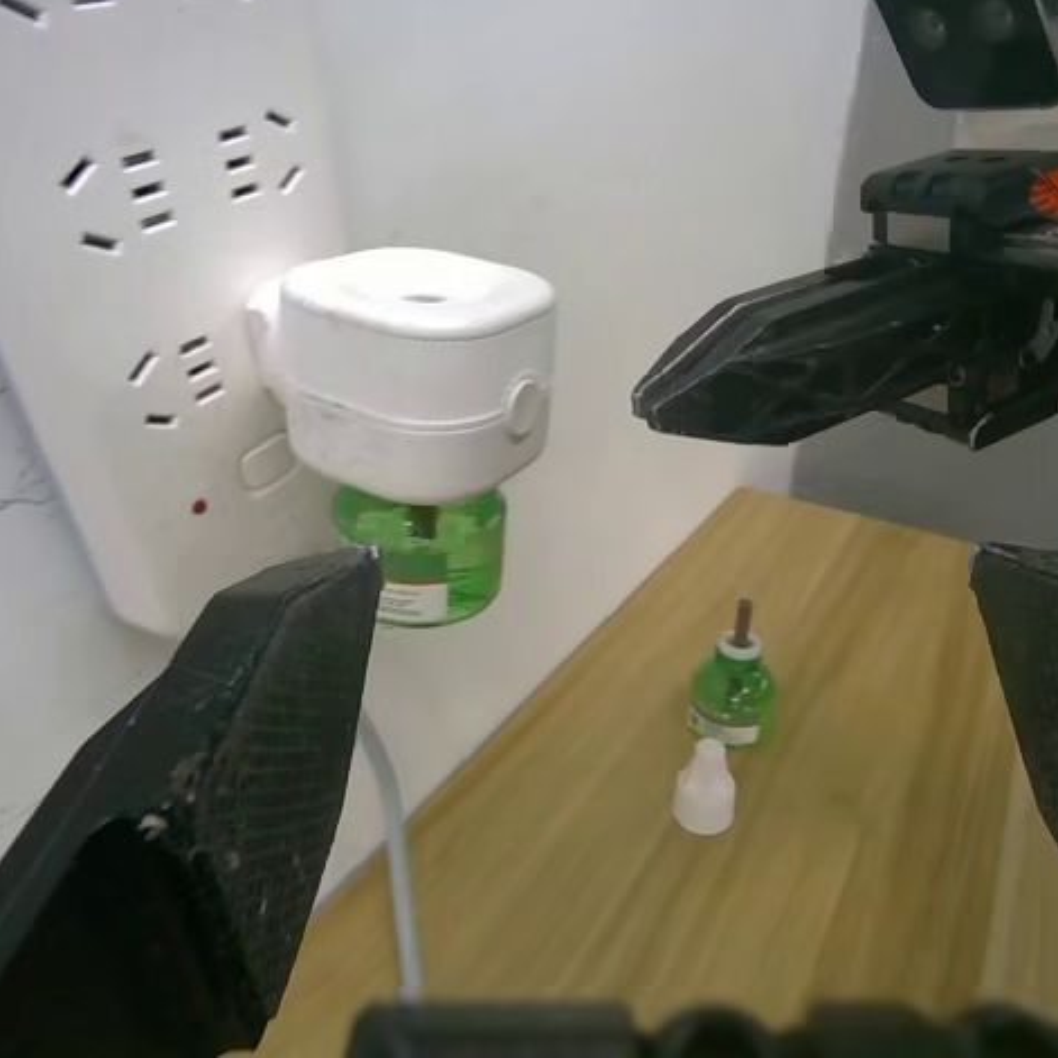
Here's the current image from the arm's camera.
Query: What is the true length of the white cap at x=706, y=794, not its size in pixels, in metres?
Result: 0.043 m end to end.
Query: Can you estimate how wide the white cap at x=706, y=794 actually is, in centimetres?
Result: Around 2.6 cm across.
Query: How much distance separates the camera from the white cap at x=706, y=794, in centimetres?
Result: Its depth is about 38.8 cm.
